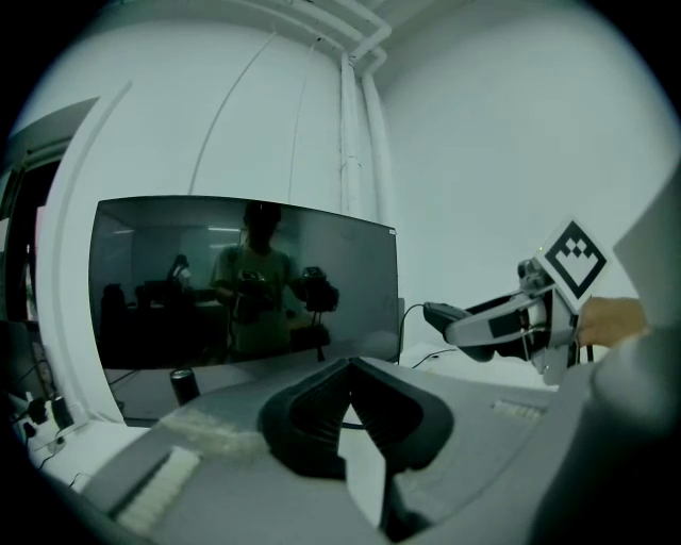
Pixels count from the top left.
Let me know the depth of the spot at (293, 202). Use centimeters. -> About 48.5 centimeters.
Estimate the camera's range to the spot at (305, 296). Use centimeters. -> Somewhere near 26.6 centimeters.
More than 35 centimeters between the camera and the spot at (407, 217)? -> Yes
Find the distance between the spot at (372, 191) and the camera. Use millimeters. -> 690 millimeters, roughly.
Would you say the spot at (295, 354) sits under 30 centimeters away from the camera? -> Yes
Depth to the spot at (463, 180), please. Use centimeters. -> Approximately 55.8 centimeters.
